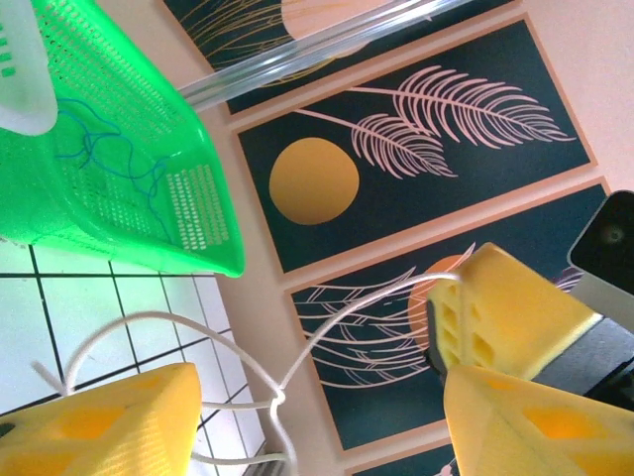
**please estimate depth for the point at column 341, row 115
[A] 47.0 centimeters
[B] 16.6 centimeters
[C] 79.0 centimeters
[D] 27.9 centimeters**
[C]

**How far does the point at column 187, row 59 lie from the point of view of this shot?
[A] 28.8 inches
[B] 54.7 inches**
[A]

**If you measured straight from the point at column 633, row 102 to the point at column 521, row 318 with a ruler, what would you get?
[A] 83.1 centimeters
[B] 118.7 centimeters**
[A]

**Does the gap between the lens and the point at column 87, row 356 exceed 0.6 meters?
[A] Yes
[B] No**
[B]

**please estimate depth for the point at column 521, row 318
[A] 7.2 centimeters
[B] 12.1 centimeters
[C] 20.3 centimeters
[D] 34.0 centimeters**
[B]

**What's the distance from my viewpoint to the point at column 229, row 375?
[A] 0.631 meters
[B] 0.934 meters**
[A]

